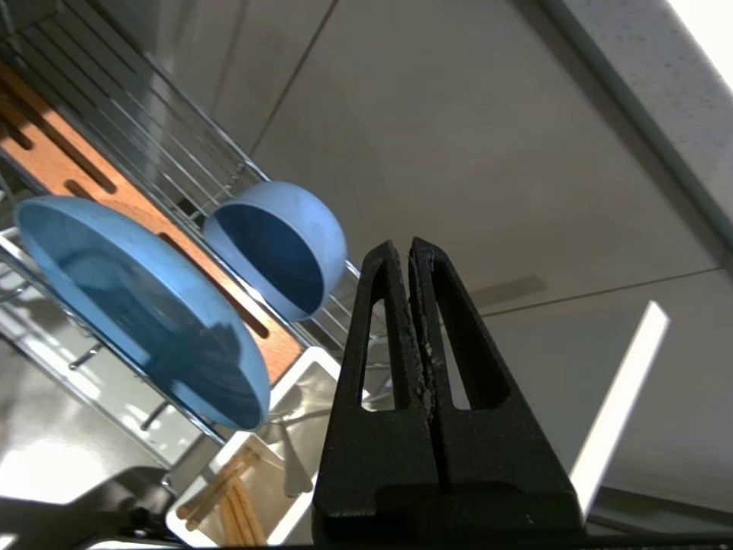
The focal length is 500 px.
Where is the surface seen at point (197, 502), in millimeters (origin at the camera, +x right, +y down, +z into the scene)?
(-122, 164, 355)

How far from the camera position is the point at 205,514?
0.353 metres

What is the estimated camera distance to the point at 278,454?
392 millimetres

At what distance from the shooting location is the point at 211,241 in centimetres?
39.0

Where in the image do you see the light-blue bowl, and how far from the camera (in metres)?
(279, 244), 0.401 metres

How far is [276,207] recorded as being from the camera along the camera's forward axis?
366 millimetres

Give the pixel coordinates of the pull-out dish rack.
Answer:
(111, 100)

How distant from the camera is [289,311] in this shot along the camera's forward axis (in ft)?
1.322

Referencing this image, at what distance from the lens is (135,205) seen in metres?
0.355

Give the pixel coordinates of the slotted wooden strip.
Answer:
(34, 144)

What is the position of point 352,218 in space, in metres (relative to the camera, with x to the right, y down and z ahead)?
(-0.016, -0.063, 0.558)

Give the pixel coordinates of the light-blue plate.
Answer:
[135, 305]

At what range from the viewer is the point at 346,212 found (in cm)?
55.9

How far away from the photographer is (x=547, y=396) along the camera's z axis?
12.53 inches

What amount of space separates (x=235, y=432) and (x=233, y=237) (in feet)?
0.504
